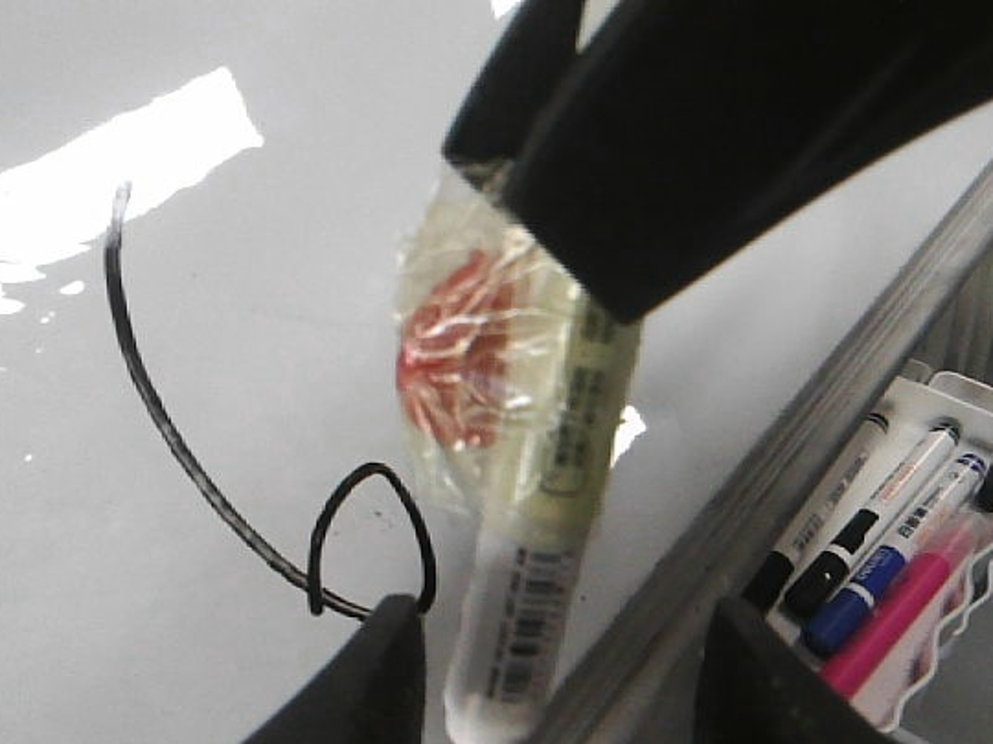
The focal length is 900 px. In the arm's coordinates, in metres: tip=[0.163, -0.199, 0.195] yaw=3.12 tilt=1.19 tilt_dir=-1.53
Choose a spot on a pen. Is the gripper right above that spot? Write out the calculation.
Pen: pixel (901, 485)
Spot straight below the gripper: (561, 676)
Error right in the picture ≈ 0.145 m
Error up in the picture ≈ 0.252 m
Picture right, in the arm's axes = (cos(yaw), sin(yaw)) = (cos(3.12), sin(3.12)) = (-1.000, 0.022)
Picture up, in the arm's axes = (-sin(yaw), cos(yaw)) = (-0.022, -1.000)
Move = error right · picture right + error up · picture up = 0.145 · (-1.000, 0.022) + 0.252 · (-0.022, -1.000) = (-0.151, -0.249) m
Target = tip + move = (0.163, -0.199) + (-0.151, -0.249) = (0.012, -0.448) m
Length of the move = √((-0.151)² + (-0.249)²) = 0.291 m
Lined up (within 0.02 m)? 0.291 ≥ 0.02, so no
